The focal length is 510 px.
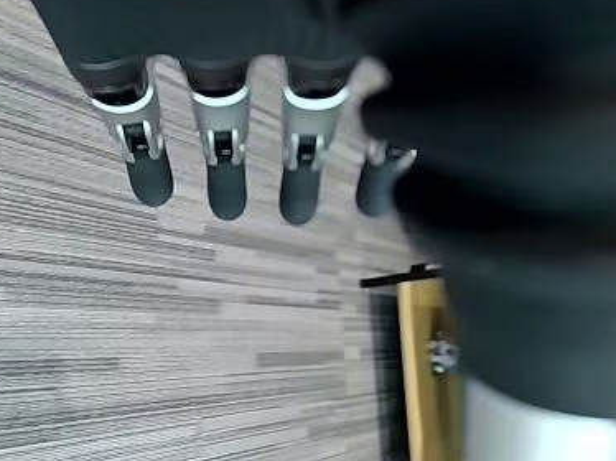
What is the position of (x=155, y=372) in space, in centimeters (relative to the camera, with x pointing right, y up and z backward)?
(-23.5, -22.0, -76.6)

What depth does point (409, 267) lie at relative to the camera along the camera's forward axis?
1.41m

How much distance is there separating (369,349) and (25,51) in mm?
886

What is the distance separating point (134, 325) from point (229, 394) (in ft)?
0.72

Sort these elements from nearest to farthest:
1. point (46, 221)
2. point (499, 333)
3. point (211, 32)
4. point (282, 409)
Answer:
point (499, 333) → point (211, 32) → point (46, 221) → point (282, 409)

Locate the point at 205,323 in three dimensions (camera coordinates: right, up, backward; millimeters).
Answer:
(-175, -158, -849)

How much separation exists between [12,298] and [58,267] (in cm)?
7.2

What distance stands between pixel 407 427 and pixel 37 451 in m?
0.93

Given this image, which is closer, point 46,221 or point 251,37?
point 251,37

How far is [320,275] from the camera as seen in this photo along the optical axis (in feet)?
3.60

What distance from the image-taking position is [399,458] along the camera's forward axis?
1.23m

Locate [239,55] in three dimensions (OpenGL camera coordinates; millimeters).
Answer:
(-12, 29, -92)

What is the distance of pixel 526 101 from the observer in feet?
0.17

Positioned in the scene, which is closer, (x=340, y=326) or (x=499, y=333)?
(x=499, y=333)

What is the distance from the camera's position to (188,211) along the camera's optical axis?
864 millimetres

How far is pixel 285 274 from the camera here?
1015 mm

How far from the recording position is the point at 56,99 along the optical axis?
71.8cm

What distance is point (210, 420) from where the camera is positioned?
824mm

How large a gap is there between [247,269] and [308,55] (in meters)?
0.87

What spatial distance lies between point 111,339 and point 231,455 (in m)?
0.30

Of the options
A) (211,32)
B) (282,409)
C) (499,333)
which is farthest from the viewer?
(282,409)

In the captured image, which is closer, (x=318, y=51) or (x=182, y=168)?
(x=318, y=51)

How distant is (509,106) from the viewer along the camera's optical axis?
0.05m
